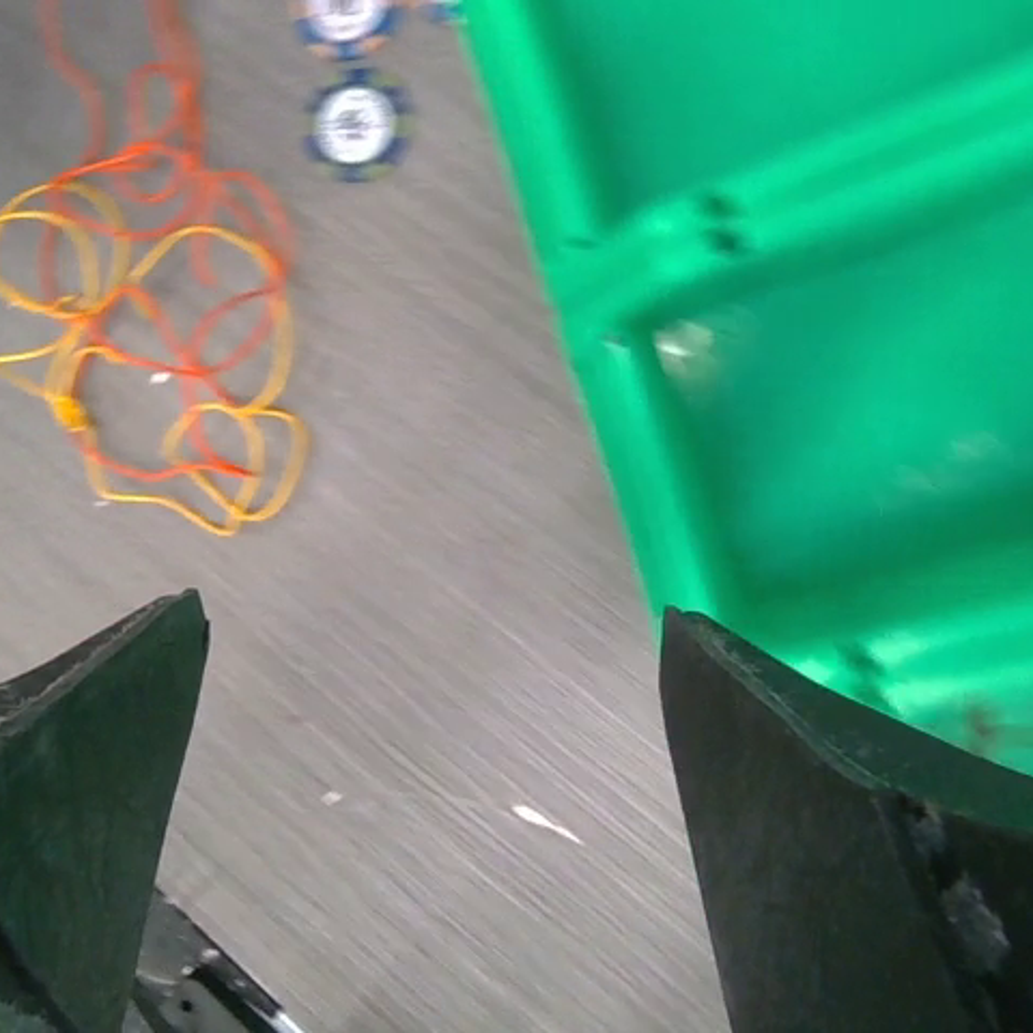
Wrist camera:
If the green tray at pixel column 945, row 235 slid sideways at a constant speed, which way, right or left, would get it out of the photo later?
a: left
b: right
a

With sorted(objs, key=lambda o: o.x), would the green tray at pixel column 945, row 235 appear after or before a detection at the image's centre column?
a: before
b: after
b

